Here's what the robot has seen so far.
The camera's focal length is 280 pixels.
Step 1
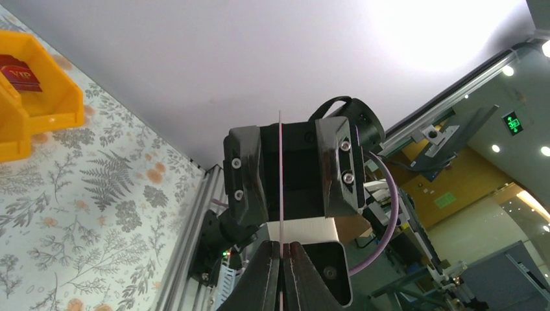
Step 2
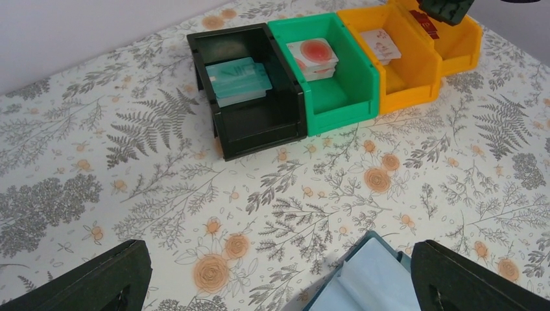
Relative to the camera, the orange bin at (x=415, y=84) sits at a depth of 48.2 cm.
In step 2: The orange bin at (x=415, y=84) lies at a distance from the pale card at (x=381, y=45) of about 8.9 cm.
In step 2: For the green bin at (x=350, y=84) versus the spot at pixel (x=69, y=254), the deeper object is the green bin at (x=350, y=84).
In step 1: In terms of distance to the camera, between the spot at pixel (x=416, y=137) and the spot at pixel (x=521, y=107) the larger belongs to the spot at pixel (x=521, y=107).
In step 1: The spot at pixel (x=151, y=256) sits 52.2 cm from the camera.
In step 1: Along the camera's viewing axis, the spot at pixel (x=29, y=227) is 39.8 cm out.
